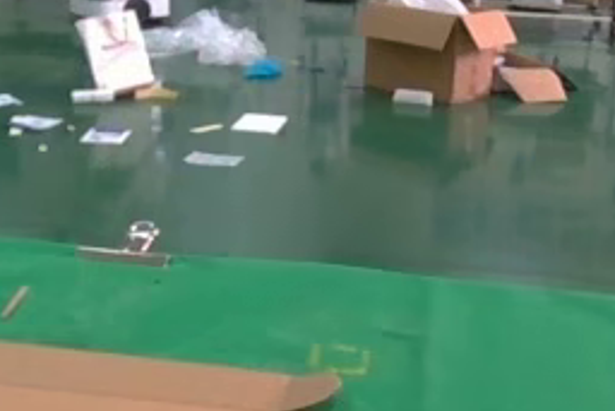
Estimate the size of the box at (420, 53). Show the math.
Actual span ~ 56.8 cm
Opposite edges: (366, 48), (495, 60)
Apparent span = sqrt((495 - 366)**2 + (60 - 48)**2) = 130 px
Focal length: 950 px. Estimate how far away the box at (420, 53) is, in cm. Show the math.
Distance = focal length * actual span / apparent span = 950 * 56.8 / 130 = 415.1 cm
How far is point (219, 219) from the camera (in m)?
2.865
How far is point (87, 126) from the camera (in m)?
3.555
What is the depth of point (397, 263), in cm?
265.8
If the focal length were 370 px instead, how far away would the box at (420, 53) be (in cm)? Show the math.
Distance = focal length * actual span / apparent span = 370 * 56.8 / 130 = 161.7 cm
